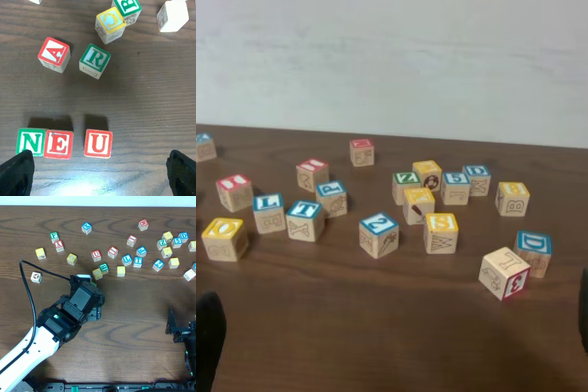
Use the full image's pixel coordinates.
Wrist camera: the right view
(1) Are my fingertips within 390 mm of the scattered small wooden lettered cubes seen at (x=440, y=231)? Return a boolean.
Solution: true
